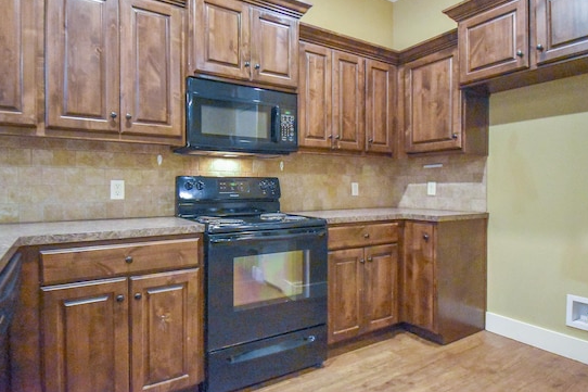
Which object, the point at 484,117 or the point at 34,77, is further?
the point at 484,117

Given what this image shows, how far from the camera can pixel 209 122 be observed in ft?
7.28

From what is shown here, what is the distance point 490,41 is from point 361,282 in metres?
1.83

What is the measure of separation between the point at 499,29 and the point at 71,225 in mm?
2823

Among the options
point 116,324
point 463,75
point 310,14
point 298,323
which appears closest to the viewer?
point 116,324

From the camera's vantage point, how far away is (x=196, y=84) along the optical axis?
2157 millimetres

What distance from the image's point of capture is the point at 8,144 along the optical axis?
1.97m

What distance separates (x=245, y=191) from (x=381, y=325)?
140cm

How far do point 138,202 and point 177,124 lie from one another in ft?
1.92

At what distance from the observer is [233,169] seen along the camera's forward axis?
2.66m

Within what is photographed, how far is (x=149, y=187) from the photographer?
2.36m

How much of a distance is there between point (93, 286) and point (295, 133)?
1.54 meters

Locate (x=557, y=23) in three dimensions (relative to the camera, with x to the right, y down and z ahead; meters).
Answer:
(1.50, -0.99, 2.14)

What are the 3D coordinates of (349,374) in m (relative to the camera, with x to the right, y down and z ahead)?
(0.34, 1.09, 2.24)

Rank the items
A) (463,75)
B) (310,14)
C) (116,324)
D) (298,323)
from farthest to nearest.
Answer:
(310,14) → (463,75) → (298,323) → (116,324)

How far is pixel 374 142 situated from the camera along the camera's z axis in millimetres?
3076

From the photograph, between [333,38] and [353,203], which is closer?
[333,38]

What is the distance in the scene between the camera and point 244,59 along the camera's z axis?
7.57ft

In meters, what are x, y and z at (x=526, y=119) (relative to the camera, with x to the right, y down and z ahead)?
(1.66, -0.54, 2.66)

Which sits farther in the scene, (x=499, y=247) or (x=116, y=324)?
(x=499, y=247)

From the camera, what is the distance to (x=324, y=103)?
279 centimetres

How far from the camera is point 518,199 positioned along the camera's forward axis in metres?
2.72

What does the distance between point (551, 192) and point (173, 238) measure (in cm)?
248
